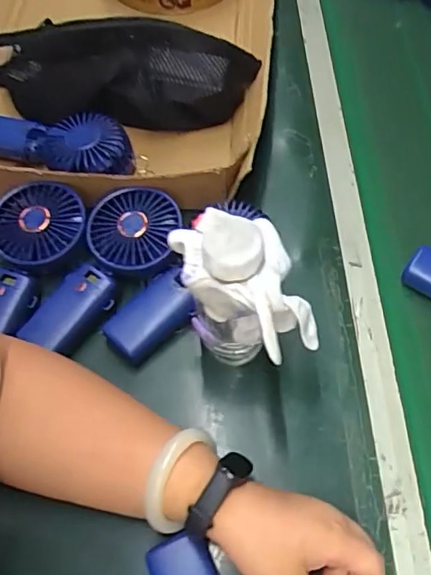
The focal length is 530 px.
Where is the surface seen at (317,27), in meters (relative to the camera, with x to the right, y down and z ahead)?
(0.131, -0.329, 0.682)

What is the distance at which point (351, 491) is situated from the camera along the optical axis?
0.41m

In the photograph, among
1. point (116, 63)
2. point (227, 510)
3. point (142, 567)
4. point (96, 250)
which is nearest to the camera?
point (227, 510)

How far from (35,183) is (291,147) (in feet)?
0.88

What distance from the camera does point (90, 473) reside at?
0.38m

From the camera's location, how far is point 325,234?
0.53 meters

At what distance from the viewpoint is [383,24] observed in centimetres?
71.0

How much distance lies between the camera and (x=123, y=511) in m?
0.39

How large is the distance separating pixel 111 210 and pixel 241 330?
0.626ft

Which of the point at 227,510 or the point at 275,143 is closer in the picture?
the point at 227,510

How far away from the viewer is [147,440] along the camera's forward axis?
0.38 metres

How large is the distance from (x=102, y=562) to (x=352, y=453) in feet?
0.70

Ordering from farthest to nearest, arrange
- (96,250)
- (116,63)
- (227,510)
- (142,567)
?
1. (116,63)
2. (96,250)
3. (142,567)
4. (227,510)

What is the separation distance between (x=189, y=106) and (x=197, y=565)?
43.3 cm

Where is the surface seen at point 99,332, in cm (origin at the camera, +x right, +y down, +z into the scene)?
(-10.3, 4.0, 48.2)

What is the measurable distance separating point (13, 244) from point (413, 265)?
14.94 inches

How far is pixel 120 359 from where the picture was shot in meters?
0.48

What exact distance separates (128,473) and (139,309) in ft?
0.48

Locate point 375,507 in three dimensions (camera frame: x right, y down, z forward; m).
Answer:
(0.127, 0.174, 0.409)

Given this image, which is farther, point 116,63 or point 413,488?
point 116,63

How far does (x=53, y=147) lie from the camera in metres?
0.54

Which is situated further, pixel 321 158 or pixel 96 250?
pixel 321 158

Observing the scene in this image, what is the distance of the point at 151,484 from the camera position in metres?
0.38
